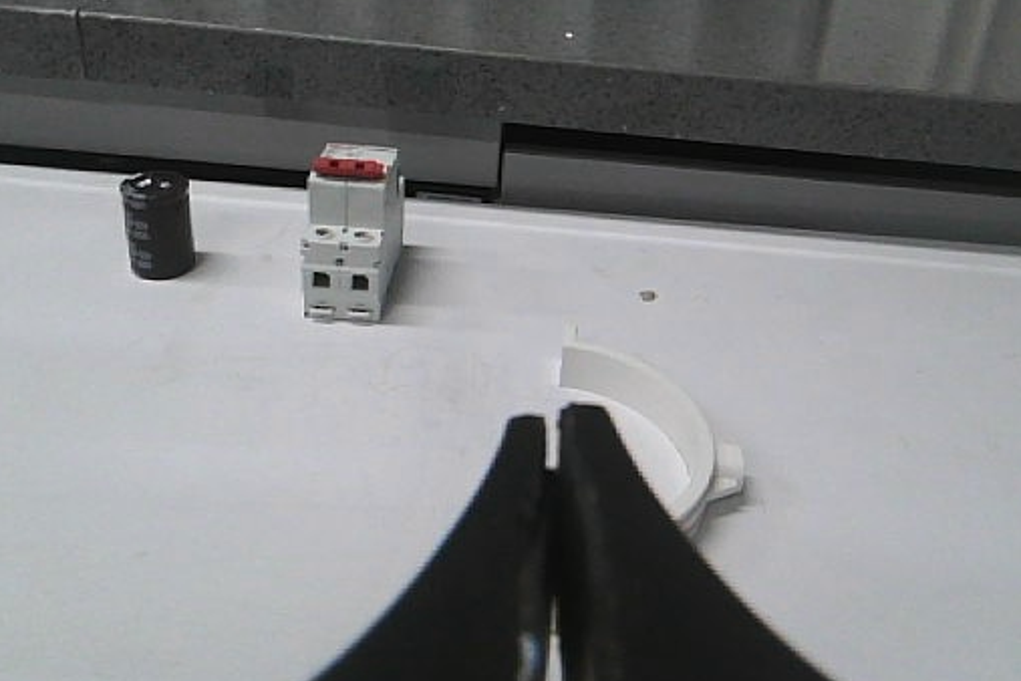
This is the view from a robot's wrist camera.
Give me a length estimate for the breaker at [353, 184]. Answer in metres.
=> 0.082
